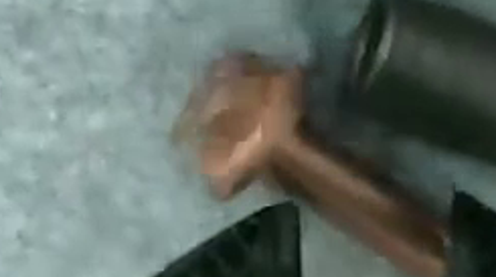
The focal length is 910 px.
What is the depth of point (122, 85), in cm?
12.6
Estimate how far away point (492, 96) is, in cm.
11.4
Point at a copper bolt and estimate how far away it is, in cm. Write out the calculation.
Pixel: (243, 118)
Edge pixels: (188, 102), (416, 198)
Span in pixels = √((416 - 188)² + (198 - 102)²) = 247 px
True span ≈ 3.5 cm
Depth = focal length · true span / span in pixels = 910 · 3.5 / 247 = 12.9 cm
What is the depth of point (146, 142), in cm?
12.9
